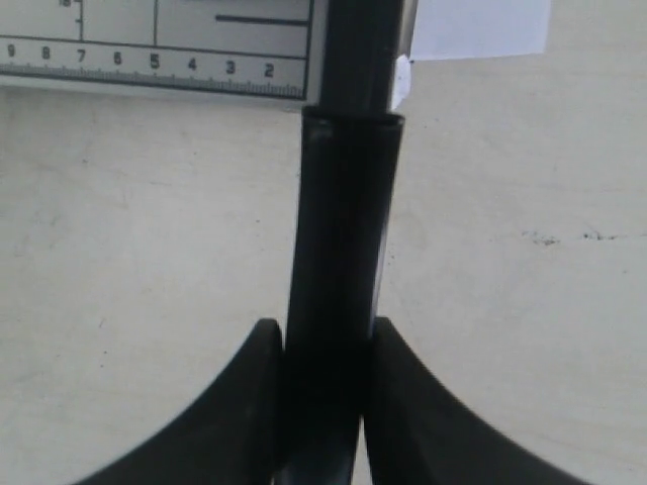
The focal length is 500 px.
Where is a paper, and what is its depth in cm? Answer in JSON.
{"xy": [480, 29], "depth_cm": 15.0}
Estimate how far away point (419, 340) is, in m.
0.17
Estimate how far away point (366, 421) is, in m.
0.11
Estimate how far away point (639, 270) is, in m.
0.16
